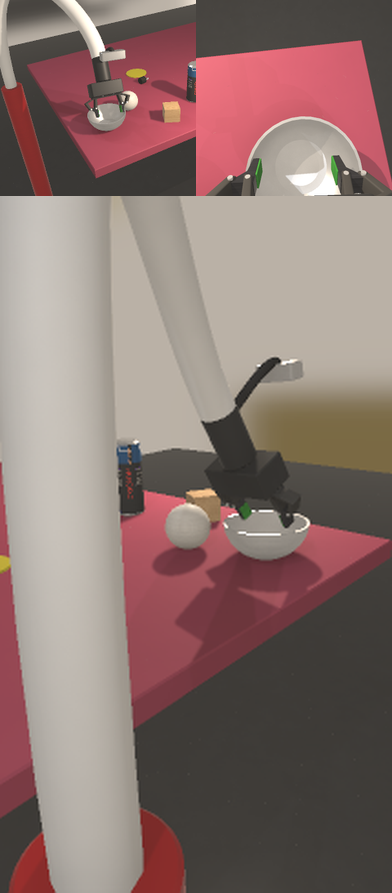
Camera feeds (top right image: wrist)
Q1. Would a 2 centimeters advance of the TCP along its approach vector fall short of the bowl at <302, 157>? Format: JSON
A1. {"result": true}

